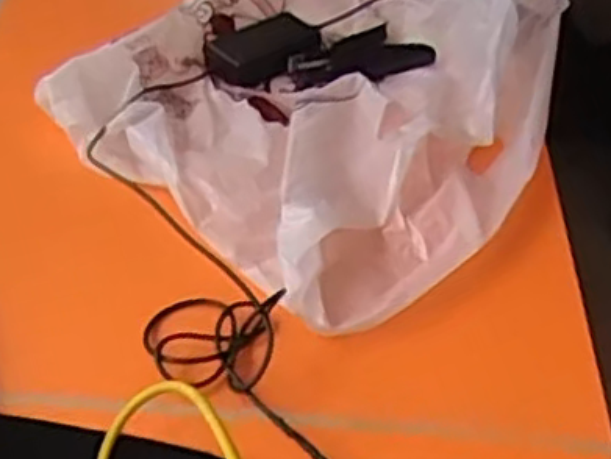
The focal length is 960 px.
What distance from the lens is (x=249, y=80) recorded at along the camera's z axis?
3.112 ft

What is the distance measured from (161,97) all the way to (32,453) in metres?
0.404

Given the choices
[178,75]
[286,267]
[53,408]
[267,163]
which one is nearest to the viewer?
[53,408]

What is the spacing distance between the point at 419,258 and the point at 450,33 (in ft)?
1.116

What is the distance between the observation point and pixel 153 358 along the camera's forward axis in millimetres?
681

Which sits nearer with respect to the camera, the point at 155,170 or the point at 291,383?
the point at 291,383

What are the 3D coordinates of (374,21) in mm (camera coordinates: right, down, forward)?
(76, -231, 1063)

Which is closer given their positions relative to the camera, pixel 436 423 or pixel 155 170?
pixel 436 423

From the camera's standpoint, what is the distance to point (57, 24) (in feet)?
3.314

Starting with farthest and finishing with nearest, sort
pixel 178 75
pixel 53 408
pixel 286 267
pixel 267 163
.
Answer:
pixel 178 75
pixel 267 163
pixel 286 267
pixel 53 408

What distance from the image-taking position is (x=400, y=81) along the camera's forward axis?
38.67 inches

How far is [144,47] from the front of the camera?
0.912 meters

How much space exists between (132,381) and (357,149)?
0.311 meters

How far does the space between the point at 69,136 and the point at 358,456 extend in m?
0.394

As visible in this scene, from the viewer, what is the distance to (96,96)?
0.871 metres

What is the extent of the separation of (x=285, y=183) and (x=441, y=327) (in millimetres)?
181

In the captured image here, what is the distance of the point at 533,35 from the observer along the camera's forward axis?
1036 millimetres

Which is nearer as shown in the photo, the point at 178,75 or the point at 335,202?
the point at 335,202

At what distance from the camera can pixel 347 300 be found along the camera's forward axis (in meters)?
0.756

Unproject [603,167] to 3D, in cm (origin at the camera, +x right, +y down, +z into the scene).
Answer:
(61.0, -12.7, 198.9)

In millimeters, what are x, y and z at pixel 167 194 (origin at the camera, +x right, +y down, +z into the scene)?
(-116, -30, 812)

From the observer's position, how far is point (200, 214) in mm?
782

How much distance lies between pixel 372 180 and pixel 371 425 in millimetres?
244
